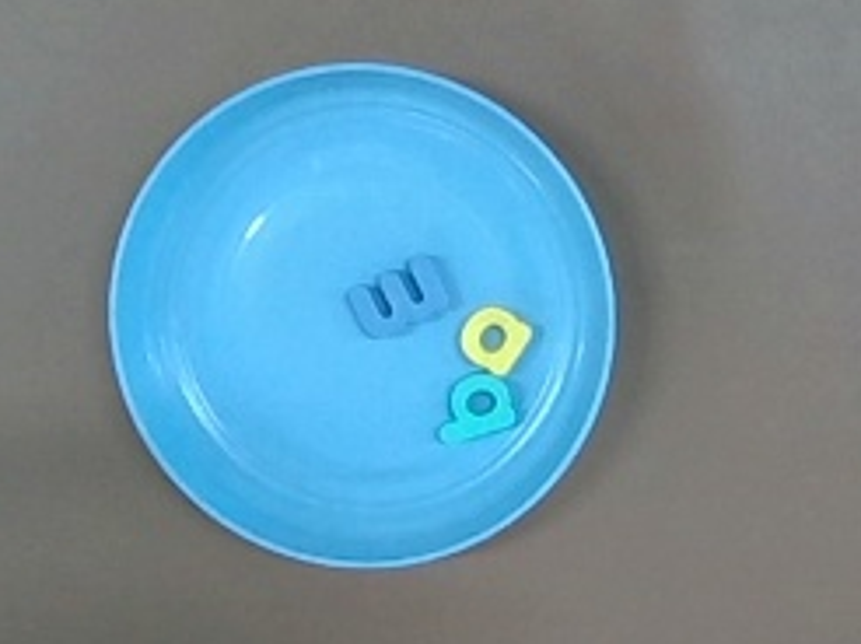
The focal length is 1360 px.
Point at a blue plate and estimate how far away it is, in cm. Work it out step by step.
Position in the image: (246, 421)
Opposite edges: (110, 316), (617, 316)
Span in pixels = 617 − 110 = 507 px
True span ≈ 19.9 cm
Depth = focal length × true span / span in pixels = 1360 × 19.9 / 507 = 53.4 cm
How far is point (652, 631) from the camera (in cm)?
56.8
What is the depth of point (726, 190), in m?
0.547
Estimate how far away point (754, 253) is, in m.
0.550
